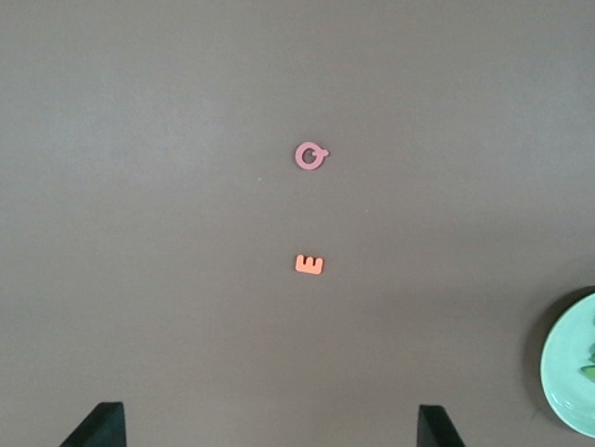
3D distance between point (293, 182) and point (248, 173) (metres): 0.056
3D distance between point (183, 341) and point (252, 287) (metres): 0.116
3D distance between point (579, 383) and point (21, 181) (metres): 0.750
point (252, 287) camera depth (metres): 0.625
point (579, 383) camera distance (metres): 0.617
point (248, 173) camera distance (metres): 0.610
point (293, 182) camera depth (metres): 0.609
